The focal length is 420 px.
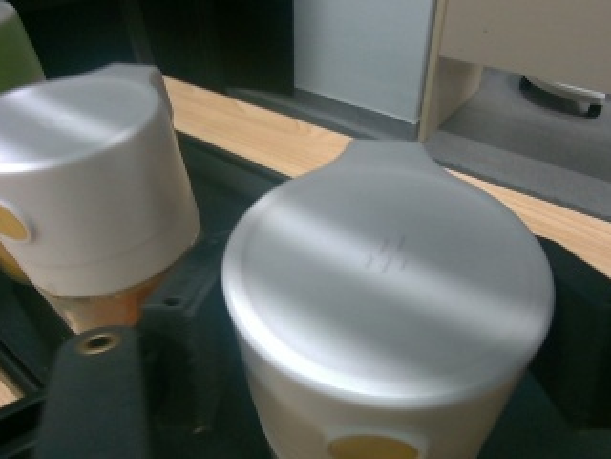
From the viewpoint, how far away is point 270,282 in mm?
75

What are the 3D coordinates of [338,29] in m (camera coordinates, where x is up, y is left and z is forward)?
(0.751, -0.127, 1.554)

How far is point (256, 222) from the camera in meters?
0.086

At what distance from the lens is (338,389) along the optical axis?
0.201 ft

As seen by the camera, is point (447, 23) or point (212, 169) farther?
point (447, 23)

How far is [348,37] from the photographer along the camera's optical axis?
1552 millimetres

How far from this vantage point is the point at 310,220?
85mm

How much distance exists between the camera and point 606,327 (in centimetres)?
6.6

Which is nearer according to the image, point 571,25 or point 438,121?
point 571,25

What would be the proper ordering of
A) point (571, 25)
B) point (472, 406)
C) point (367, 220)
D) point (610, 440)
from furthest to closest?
point (571, 25), point (610, 440), point (367, 220), point (472, 406)

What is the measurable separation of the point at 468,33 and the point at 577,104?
37.12 inches

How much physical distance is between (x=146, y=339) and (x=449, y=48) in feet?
5.060

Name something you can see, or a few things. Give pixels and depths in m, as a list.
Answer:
- white-capped jar [390, 287]: 0.073 m

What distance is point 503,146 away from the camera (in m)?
1.627

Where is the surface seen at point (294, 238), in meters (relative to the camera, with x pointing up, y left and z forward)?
(-0.002, 0.002, 0.082)

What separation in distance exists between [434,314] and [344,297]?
0.61 inches

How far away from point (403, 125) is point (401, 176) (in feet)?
5.393

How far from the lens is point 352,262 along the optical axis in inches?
3.03
